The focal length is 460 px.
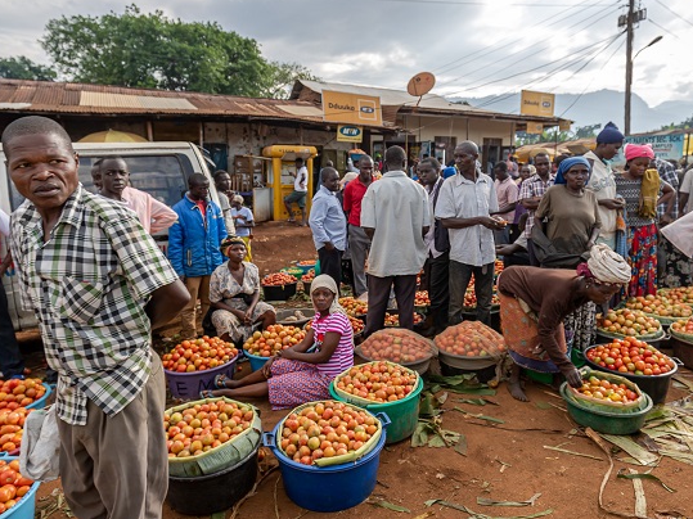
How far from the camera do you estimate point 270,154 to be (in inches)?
610

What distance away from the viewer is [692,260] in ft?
25.2

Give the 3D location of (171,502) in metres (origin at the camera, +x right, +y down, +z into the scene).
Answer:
(-1.14, 1.59, 3.01)

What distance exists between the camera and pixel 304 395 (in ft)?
13.5

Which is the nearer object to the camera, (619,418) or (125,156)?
(619,418)

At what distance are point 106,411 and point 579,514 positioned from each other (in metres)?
2.86

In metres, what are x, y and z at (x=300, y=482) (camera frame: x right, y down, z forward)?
(-0.29, 1.42, 2.93)

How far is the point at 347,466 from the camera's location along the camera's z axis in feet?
9.29

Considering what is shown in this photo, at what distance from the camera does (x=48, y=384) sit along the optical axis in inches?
178

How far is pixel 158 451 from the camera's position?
6.76ft

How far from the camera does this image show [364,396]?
144 inches

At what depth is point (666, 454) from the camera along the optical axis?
3.51 meters

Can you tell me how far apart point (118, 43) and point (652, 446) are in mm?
32611

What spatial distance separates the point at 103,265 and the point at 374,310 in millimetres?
4035

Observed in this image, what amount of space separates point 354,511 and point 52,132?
8.95 ft

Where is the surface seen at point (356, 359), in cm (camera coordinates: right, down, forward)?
(11, 107, 494)

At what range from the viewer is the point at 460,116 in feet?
65.4

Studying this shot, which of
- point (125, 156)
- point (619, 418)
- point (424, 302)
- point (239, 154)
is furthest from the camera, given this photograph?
point (239, 154)

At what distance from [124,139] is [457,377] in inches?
374

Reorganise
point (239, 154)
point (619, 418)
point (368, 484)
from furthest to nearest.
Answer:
point (239, 154), point (619, 418), point (368, 484)

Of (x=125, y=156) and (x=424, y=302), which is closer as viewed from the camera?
(x=125, y=156)

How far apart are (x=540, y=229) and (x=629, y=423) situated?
2.23 metres

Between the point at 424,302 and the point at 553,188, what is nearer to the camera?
the point at 553,188
